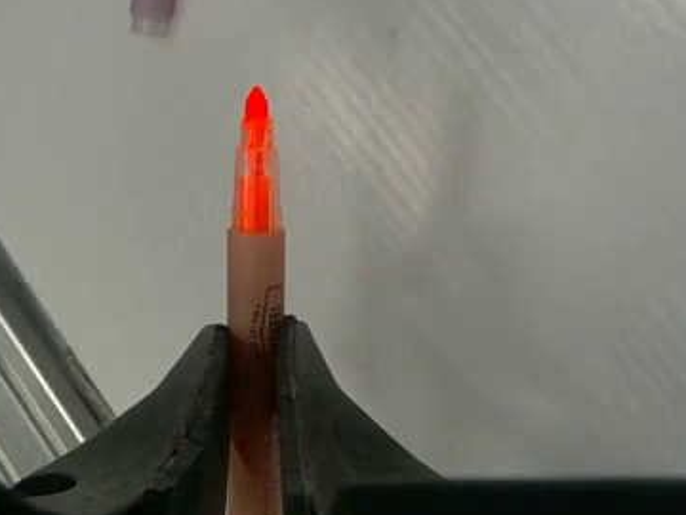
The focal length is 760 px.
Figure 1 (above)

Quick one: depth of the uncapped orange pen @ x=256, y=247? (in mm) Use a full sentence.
The photo places the uncapped orange pen @ x=256, y=247 at a depth of 136 mm.
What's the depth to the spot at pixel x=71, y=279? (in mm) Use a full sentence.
The spot at pixel x=71, y=279 lies at roughly 244 mm from the camera.
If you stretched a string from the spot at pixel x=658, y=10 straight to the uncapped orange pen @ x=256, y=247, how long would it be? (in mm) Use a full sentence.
The 3D distance between the spot at pixel x=658, y=10 and the uncapped orange pen @ x=256, y=247 comes to 101 mm.
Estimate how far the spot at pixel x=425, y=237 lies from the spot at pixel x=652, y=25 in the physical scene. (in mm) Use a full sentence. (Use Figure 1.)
The spot at pixel x=652, y=25 and the spot at pixel x=425, y=237 are 70 mm apart.
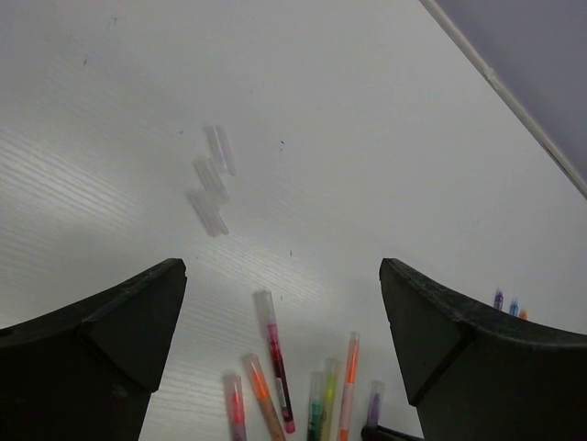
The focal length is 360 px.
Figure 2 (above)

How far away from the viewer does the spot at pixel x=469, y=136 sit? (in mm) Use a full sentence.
The spot at pixel x=469, y=136 is at a depth of 493 mm.
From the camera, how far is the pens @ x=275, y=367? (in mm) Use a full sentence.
The distance from the camera to the pens @ x=275, y=367 is 335 mm.
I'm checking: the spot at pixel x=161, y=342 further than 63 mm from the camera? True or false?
True
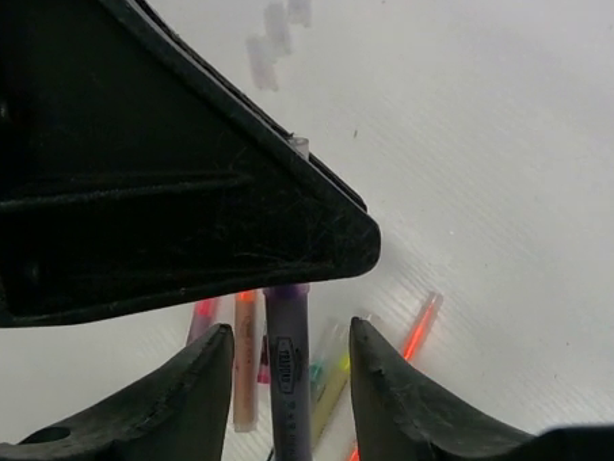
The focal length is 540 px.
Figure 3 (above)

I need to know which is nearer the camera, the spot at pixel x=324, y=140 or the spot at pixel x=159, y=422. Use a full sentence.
Of the spot at pixel x=159, y=422 and the spot at pixel x=324, y=140, the one nearer the lens is the spot at pixel x=159, y=422.
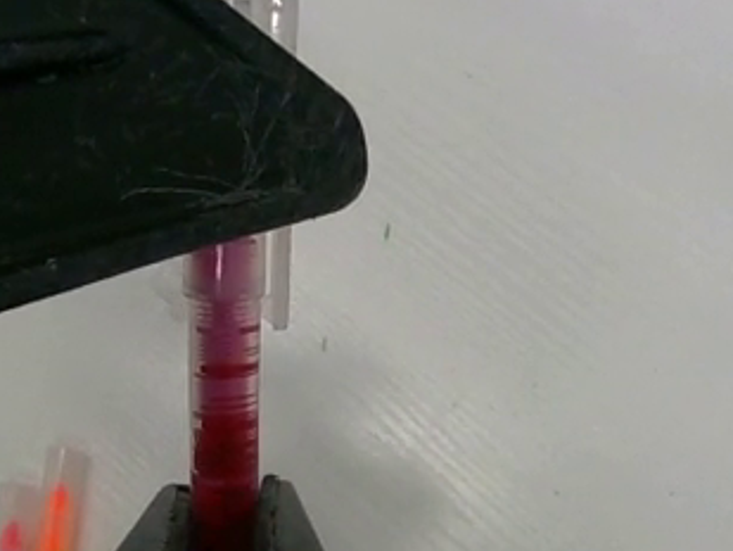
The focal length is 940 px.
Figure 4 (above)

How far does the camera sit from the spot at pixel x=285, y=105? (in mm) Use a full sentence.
The z-distance from the camera to the spot at pixel x=285, y=105 is 111 mm.
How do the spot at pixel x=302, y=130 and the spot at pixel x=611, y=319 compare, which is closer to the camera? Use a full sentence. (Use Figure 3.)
The spot at pixel x=302, y=130 and the spot at pixel x=611, y=319 differ in depth, and the closer of them is the spot at pixel x=611, y=319.
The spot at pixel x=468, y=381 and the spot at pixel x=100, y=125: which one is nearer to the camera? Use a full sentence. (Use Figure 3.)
Weighing the spot at pixel x=468, y=381 against the spot at pixel x=100, y=125 for camera distance, the nearer is the spot at pixel x=100, y=125.
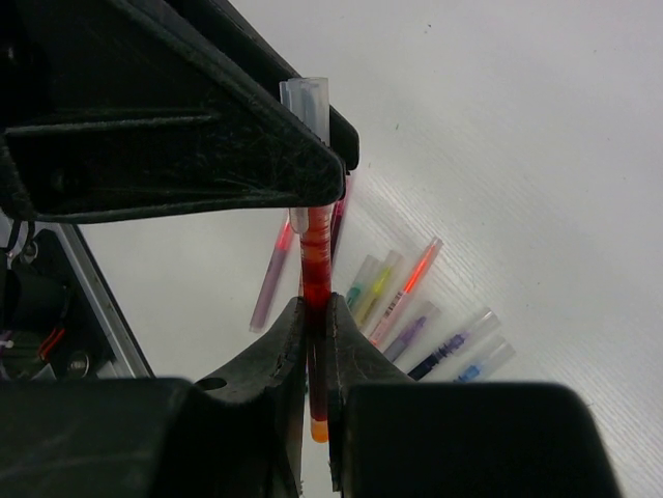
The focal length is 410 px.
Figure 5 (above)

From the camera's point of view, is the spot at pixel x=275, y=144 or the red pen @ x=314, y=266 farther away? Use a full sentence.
Checking the red pen @ x=314, y=266 against the spot at pixel x=275, y=144, the farther from the camera turns out to be the red pen @ x=314, y=266.
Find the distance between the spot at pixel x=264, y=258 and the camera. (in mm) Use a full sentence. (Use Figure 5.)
The range from the camera to the spot at pixel x=264, y=258 is 386 mm.
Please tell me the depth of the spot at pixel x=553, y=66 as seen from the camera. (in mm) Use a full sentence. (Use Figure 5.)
Relative to the camera, the spot at pixel x=553, y=66 sits at a depth of 334 mm.
